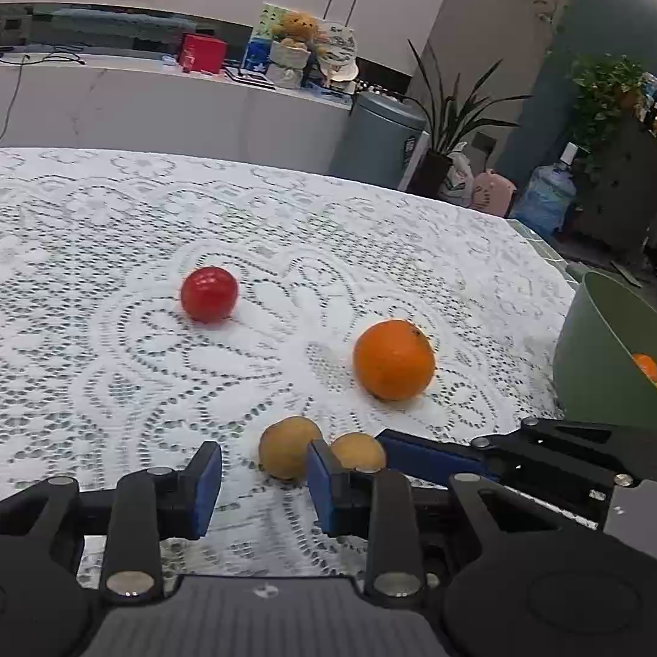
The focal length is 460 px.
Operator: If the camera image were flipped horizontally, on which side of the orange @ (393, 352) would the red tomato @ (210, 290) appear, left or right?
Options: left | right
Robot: right
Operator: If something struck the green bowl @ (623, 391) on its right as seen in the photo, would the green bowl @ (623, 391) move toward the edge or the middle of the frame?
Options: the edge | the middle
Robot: the middle
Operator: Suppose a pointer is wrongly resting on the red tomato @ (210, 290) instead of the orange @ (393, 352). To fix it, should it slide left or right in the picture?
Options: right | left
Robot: right
